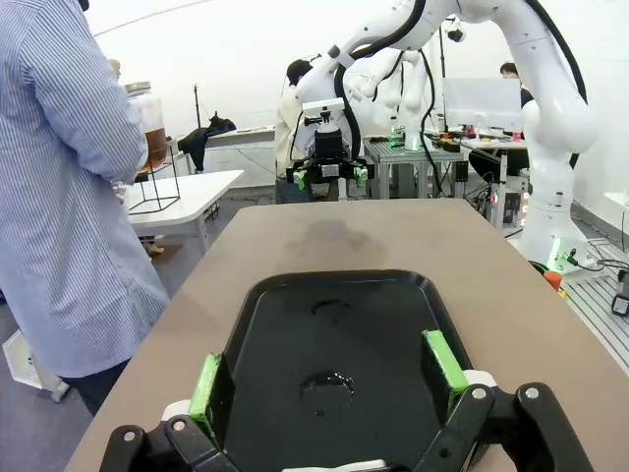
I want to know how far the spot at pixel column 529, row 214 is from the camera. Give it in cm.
around 74.7 cm
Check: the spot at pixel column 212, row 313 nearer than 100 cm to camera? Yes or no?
yes
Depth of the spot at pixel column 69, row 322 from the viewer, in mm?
around 409 mm
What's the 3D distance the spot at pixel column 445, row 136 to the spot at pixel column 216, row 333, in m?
around 2.599 m
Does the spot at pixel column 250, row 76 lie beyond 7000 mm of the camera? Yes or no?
no
